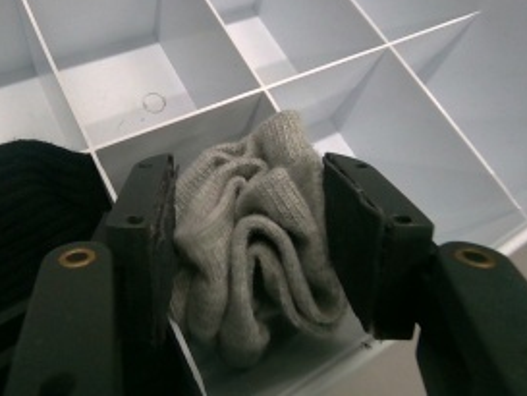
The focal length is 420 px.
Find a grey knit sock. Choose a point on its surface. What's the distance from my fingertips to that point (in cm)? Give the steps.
Where the fingertips would meet: pixel (241, 191), depth ≈ 11.4 cm
Grey knit sock: pixel (248, 188), depth ≈ 9.2 cm
Forward = object depth - fingertip depth = 9.2 - 11.4 = -2.2 cm
Right of the fingertips ≈ 0.0 cm
Down from the fingertips ≈ -0.2 cm
Straight-line distance = √(forward² + right² + down²) = √((-2.2)² + 0.0² + (-0.2)²) = 2.2 cm
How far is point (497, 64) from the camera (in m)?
0.19
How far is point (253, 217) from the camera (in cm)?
8.9
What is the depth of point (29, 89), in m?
0.19
